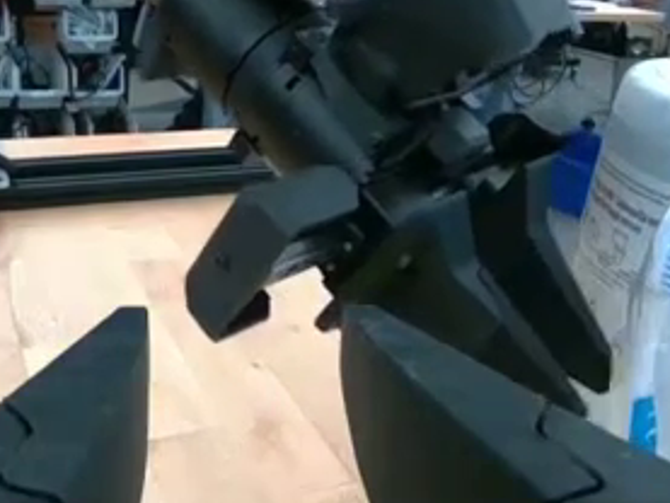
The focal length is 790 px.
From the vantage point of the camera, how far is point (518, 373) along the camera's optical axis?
250mm

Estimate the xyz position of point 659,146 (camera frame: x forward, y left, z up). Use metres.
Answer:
(0.298, -0.110, 0.037)

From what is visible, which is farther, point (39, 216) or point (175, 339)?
point (39, 216)

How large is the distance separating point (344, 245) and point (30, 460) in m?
0.187

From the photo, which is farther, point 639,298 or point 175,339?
point 175,339

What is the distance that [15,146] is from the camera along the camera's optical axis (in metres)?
0.731

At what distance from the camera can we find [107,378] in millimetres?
78

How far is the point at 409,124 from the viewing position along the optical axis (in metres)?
0.261

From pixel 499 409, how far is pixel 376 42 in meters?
0.200

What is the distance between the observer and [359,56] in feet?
0.867

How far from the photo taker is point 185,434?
0.411 metres

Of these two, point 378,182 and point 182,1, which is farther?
point 182,1

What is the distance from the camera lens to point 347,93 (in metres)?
0.265

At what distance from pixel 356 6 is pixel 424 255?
0.087m

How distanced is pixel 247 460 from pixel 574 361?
18.5cm

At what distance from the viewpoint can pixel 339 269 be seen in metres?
0.249

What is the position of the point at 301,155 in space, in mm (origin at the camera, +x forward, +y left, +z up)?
(268, 12, 33)

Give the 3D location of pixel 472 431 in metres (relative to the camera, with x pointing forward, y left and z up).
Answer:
(0.074, -0.012, -0.016)

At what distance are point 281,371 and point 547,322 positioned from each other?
22.6 cm

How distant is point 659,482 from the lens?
68 millimetres

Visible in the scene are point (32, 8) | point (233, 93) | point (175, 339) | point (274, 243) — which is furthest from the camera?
point (32, 8)

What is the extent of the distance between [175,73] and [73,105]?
2.027 m

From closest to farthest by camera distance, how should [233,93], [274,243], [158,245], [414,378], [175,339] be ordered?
[414,378], [274,243], [233,93], [175,339], [158,245]
